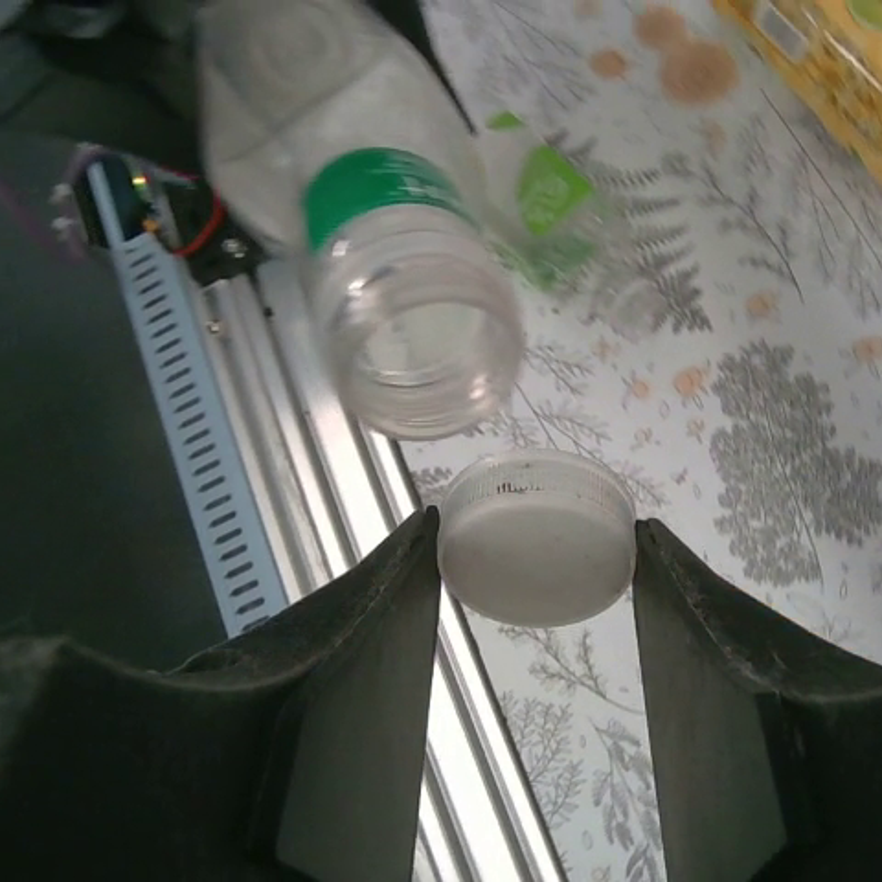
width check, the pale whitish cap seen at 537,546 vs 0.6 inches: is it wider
Yep
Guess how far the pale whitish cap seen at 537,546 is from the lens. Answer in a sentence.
The pale whitish cap seen at 537,546 appears at a camera distance of 5.3 inches.
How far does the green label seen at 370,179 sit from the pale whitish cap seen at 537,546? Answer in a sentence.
Measured in 3D, the distance from the pale whitish cap seen at 537,546 to the green label seen at 370,179 is 3.2 inches.
